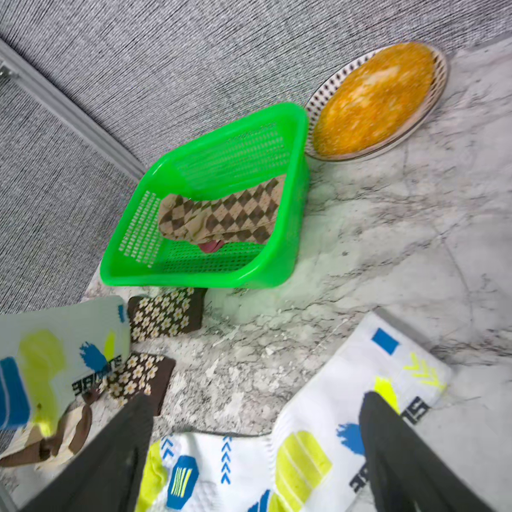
- remaining gripper advance to the green basket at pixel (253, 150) (inches): 17.2
- gripper-frame in-plane fingertip move to the sock at pixel (293, 470) (inches; positive means left and down): [-1.4, +8.1]
- the green basket vertical displacement from end effector boresight, wrist camera (inches; count down as positive): -0.4
